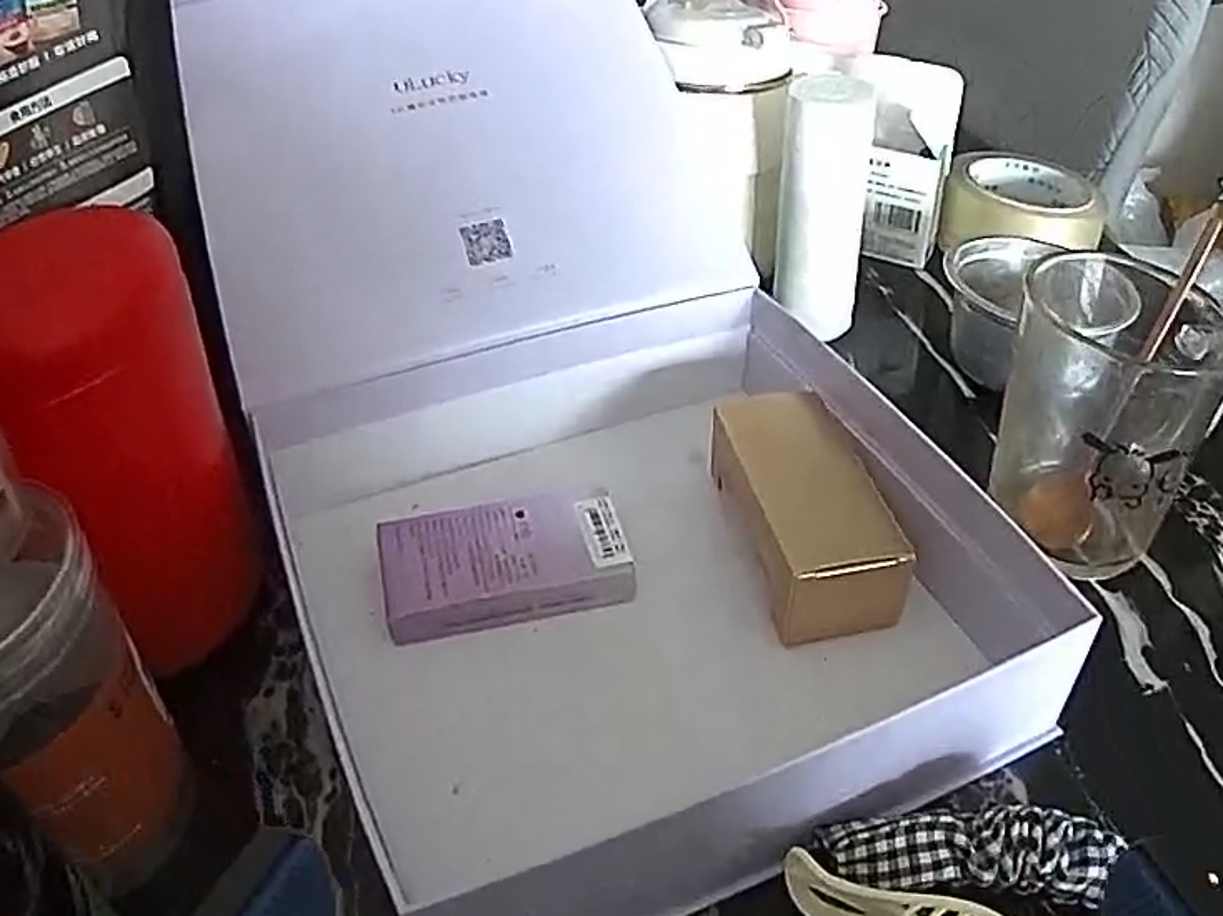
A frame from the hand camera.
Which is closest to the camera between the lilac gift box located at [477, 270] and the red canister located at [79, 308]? It's the red canister.
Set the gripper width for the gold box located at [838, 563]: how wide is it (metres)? About 0.049 m across.
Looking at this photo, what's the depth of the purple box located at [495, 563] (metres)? Roughly 0.362 m.
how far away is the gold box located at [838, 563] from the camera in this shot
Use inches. About 13.3 in.
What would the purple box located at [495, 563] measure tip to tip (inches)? Around 3.5 in long.
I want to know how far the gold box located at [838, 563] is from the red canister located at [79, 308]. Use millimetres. Best guess: 254 mm.
